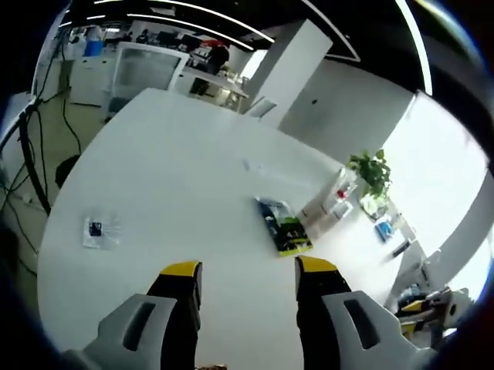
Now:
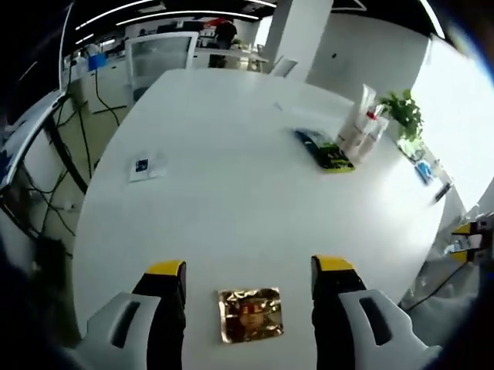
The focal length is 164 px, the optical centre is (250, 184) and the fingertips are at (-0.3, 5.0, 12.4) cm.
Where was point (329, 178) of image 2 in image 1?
[283, 261]
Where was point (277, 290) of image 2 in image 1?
[224, 366]
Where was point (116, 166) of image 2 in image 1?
[71, 220]
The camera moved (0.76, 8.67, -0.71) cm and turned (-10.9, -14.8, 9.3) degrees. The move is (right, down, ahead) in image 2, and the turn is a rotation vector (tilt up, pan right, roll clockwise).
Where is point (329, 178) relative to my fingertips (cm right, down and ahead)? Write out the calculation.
In image 1: (283, 261)
Lens distortion: too large to triangulate
Depth ≈ 28.3 cm
Right of the camera ≈ 14.9 cm
Down from the camera ≈ -1.1 cm
Offset = (right, down, depth) - fingertips = (14.9, -1.1, 28.3) - (-0.3, 5.0, 12.4) = (15.2, -6.1, 15.9) cm
Between the fingers? no
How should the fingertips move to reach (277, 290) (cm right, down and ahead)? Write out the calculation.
In image 1: (224, 366)
Lens distortion: too large to triangulate
Depth ≈ 14.6 cm
Right of the camera ≈ 2.9 cm
Down from the camera ≈ 11.3 cm
Offset = (right, down, depth) - fingertips = (2.9, 11.3, 14.6) - (-0.3, 5.0, 12.4) = (3.2, 6.3, 2.2) cm
Between the fingers? no
